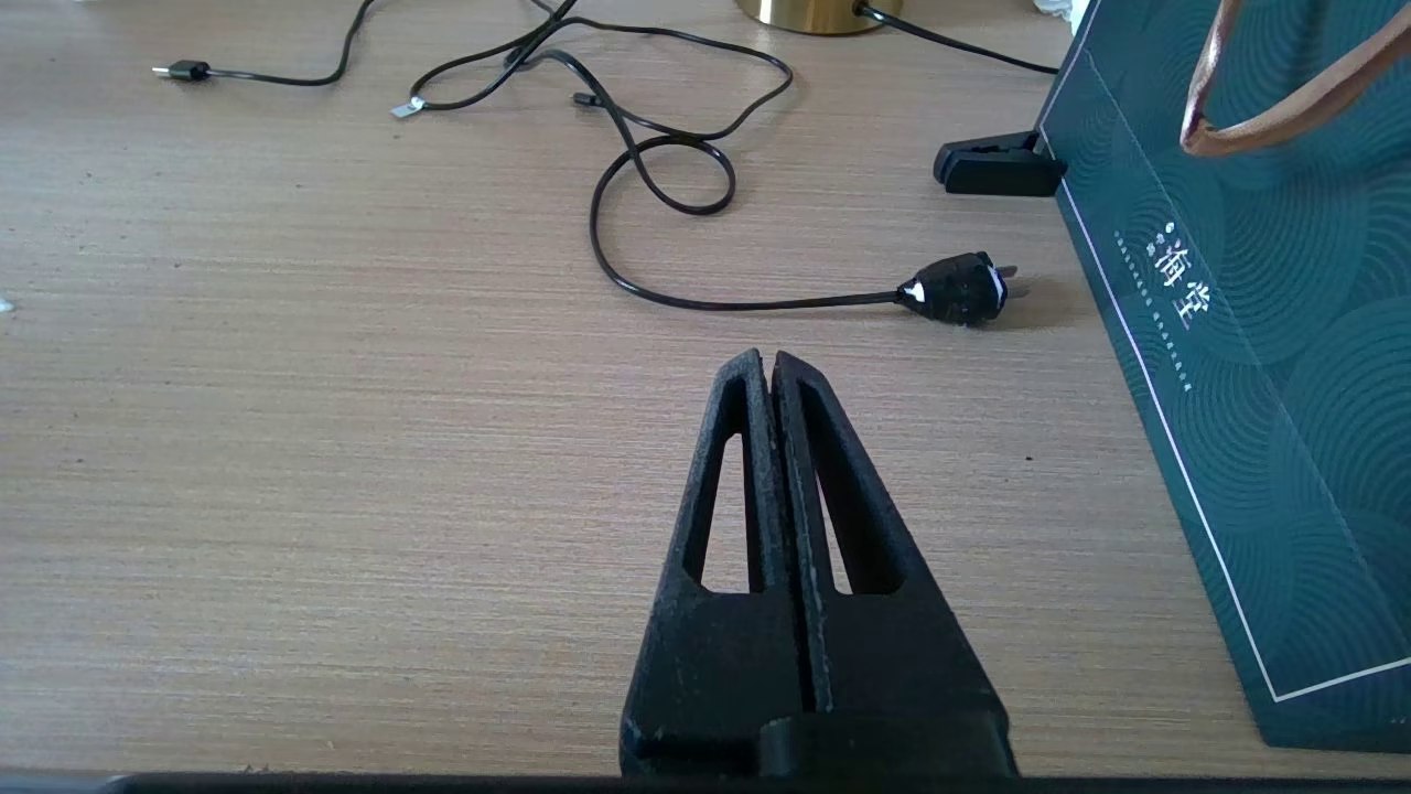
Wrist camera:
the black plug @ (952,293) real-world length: 4.9 centimeters
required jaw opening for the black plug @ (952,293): 3.4 centimeters
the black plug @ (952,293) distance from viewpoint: 33.8 centimeters
